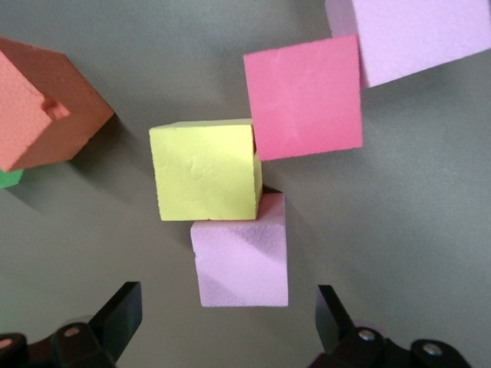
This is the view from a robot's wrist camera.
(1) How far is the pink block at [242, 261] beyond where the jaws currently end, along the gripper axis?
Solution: 1.1 inches
